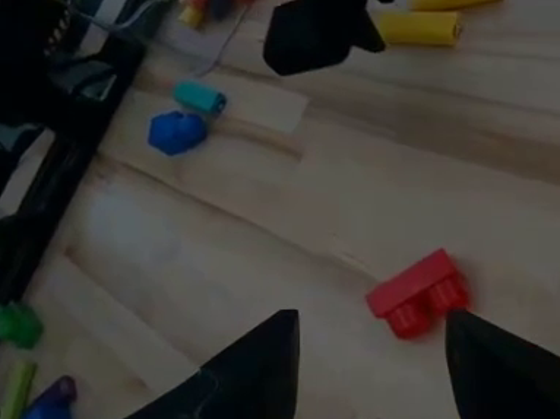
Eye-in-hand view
[request] Find the left/right offset of the red block seen at (426,291) relative to the tips of the gripper.
[A] left by 5.1 centimetres
[B] right by 5.1 centimetres
[reply] B
[request] Determine the axial distance between the fingertips and the red block seen at (426,291).
[A] 18.9 centimetres
[B] 28.8 centimetres
[reply] A
